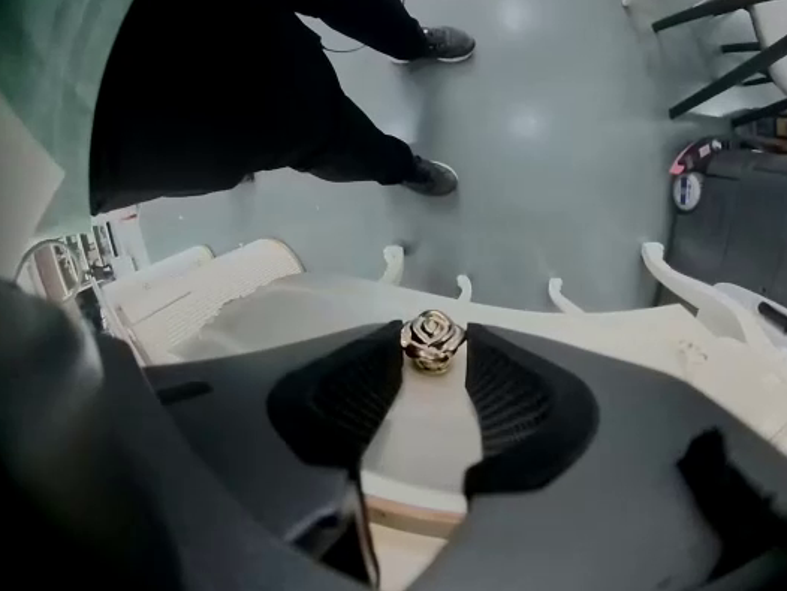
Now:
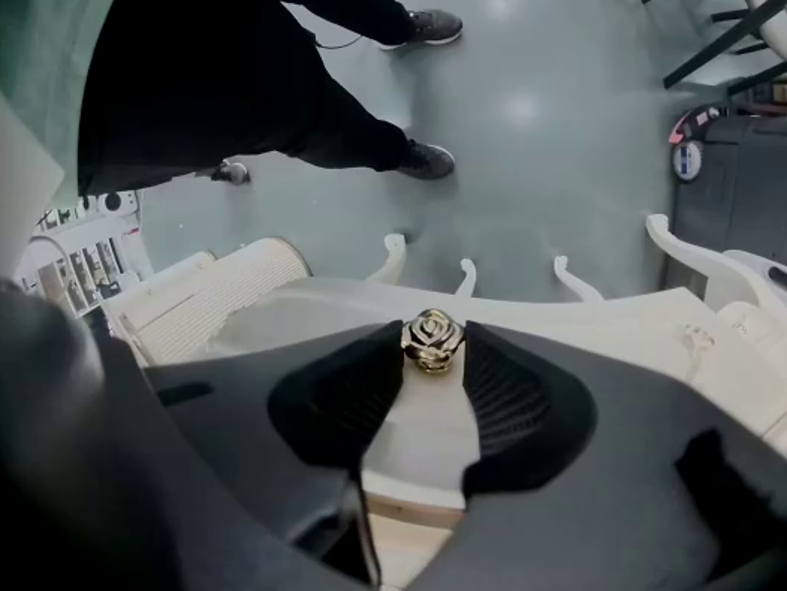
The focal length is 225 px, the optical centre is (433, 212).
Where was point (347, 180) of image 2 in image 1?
[350, 190]
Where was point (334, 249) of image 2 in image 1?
[332, 255]
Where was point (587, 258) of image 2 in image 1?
[582, 280]
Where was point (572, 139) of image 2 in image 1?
[575, 164]
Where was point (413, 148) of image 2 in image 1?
[419, 165]
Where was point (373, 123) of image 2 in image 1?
[381, 138]
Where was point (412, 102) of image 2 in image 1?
[420, 118]
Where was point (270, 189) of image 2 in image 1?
[272, 191]
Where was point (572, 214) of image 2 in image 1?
[570, 237]
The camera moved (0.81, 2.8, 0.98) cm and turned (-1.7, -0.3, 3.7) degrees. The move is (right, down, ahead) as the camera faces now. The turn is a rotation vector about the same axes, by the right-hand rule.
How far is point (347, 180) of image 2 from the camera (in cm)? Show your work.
Same point in image 1: (350, 190)
Lens distortion: small
Without the rotation = (350, 190) rotated by (1.7, 0.3, -3.7) degrees = (350, 189)
Shift in y = 189 - 180 = 9 px, too small to triangulate
Depth by eye: about 79.1 cm
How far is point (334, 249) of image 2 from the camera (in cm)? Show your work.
Same point in image 1: (332, 255)
Lens distortion: small
Without the rotation = (332, 255) rotated by (1.7, 0.3, -3.7) degrees = (337, 254)
Shift in y = 254 - 249 = 5 px, too small to triangulate
Depth by eye: about 87.7 cm
